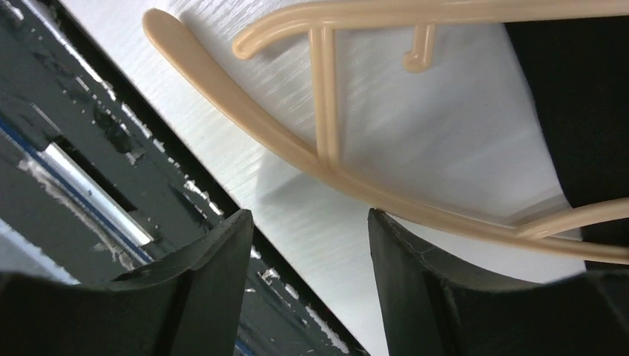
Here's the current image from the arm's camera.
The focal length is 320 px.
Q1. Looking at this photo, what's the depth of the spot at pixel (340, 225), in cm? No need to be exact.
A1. 16

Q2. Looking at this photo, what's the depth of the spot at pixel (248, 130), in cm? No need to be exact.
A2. 14

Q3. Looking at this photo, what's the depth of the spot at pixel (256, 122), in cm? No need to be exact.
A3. 14

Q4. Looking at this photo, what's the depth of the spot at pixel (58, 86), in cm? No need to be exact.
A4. 14

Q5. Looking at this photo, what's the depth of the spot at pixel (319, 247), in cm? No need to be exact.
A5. 17

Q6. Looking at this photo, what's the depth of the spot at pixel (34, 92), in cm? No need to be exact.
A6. 15

